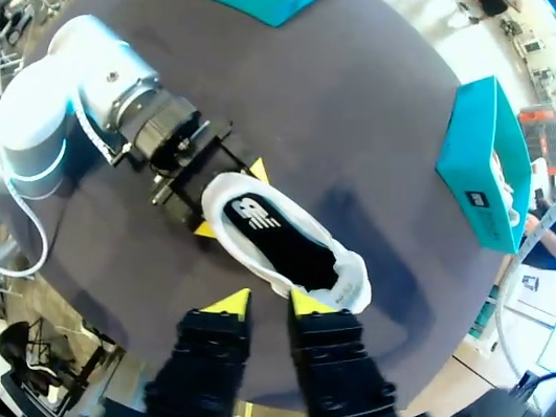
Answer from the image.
Compared with the surface at (280,327), is the shoe seen at (283,239) closer to the camera? (Y/N)
Y

Tell me if the surface at (129,231) is beyond 10 cm from the camera. (Y/N)
Y

Of the two, the surface at (254,157) and the surface at (162,200), which one is farther back?
the surface at (254,157)

Say which is nearer to the lens: the surface at (267,57) or the surface at (424,99).
the surface at (267,57)

is the surface at (347,174) further away than 20 cm from cam
(Y/N)
Y

How much distance lies between the shoe seen at (283,239) and the surface at (254,157), point to point?
10.8 cm

